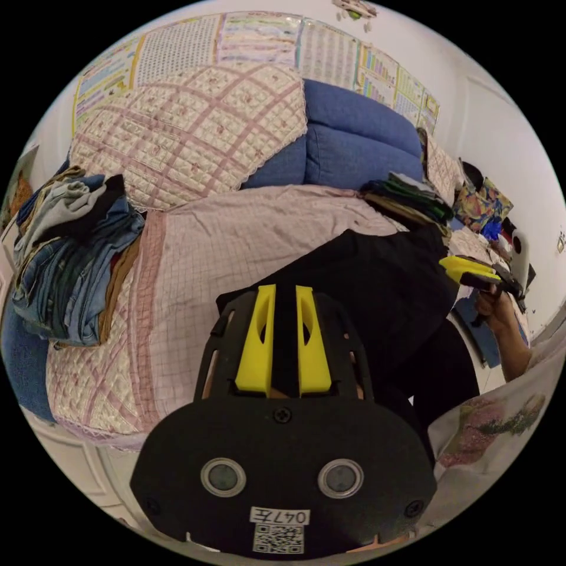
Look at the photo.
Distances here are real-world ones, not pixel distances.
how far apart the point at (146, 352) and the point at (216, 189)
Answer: 70.1 centimetres
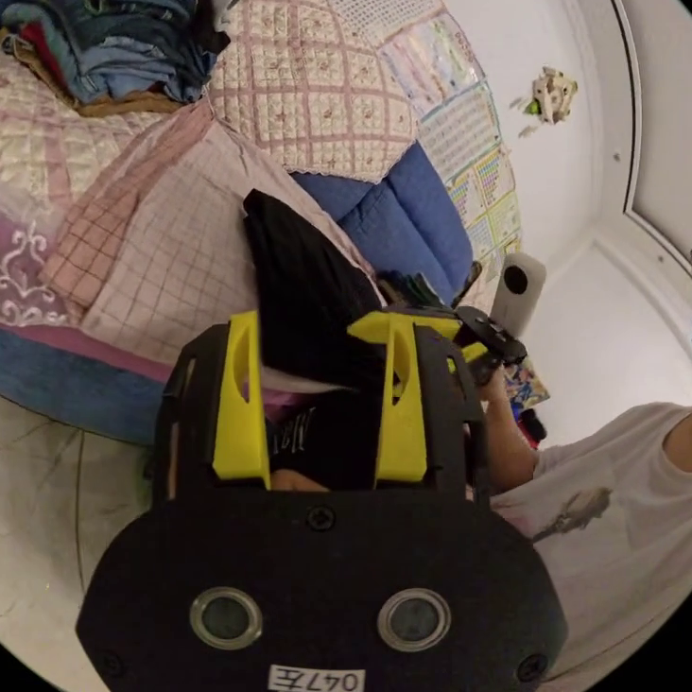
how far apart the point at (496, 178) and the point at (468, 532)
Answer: 268.3 centimetres
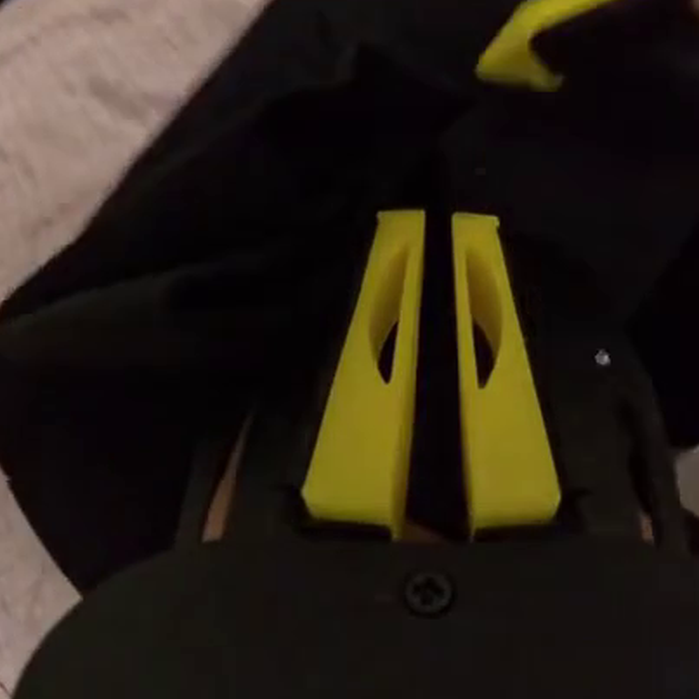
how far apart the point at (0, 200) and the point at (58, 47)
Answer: 24.0 centimetres
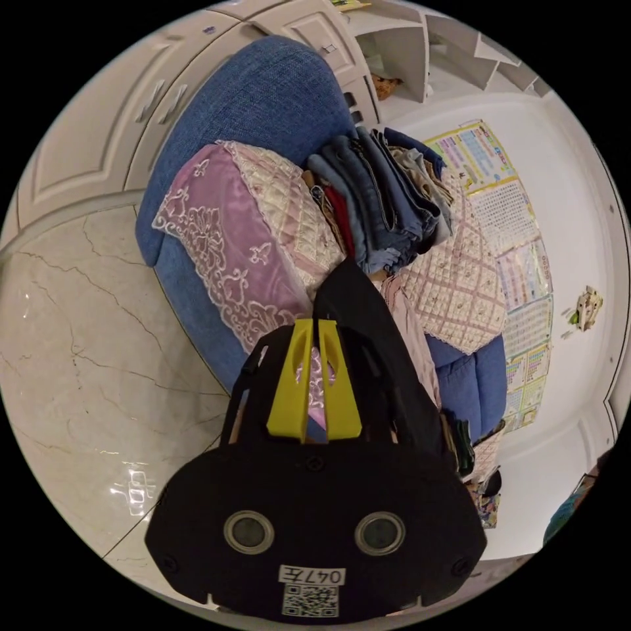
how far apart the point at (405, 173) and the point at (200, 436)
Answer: 142.9 centimetres
